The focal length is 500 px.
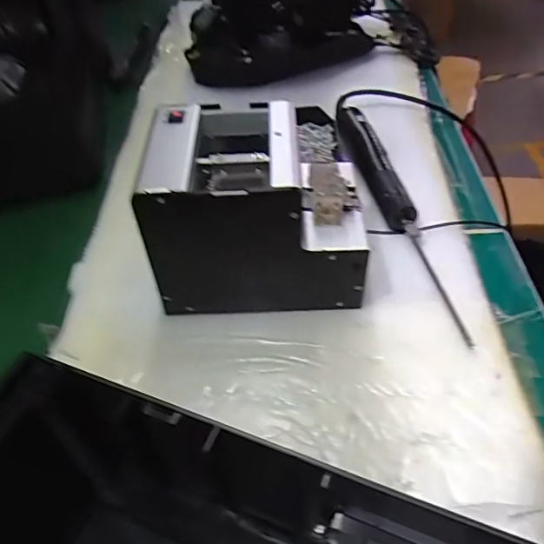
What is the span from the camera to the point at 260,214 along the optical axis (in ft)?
1.211

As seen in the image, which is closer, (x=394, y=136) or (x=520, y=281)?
(x=520, y=281)

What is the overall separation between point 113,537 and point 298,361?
0.184 meters

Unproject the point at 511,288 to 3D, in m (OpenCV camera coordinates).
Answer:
(0.225, 0.015, 0.468)

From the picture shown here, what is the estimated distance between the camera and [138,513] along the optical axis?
1.073 feet

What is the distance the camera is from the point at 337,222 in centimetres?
42.3

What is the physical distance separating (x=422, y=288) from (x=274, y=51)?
1.649 ft

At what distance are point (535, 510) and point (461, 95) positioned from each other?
45.28 inches

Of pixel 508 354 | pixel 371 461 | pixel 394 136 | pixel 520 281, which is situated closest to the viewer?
pixel 371 461

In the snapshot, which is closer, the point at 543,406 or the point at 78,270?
the point at 543,406

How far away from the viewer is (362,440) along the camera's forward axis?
36.6 centimetres

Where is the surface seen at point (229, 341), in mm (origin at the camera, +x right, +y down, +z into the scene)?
(-36, 60, 430)

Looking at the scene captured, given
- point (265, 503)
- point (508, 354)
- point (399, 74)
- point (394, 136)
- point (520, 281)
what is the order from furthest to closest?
point (399, 74)
point (394, 136)
point (520, 281)
point (508, 354)
point (265, 503)

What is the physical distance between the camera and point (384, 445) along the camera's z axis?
1.194 ft

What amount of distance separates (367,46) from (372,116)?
196mm

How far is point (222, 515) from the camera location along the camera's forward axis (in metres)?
0.322

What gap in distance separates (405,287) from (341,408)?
0.438 feet

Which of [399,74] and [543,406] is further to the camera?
[399,74]

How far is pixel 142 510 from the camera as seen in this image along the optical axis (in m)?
0.327

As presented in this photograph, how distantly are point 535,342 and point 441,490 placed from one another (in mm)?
166

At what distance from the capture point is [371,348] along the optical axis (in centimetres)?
42.2

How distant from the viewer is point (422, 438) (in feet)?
1.199

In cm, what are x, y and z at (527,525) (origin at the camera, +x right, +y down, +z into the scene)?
(16.7, 16.5, 32.5)
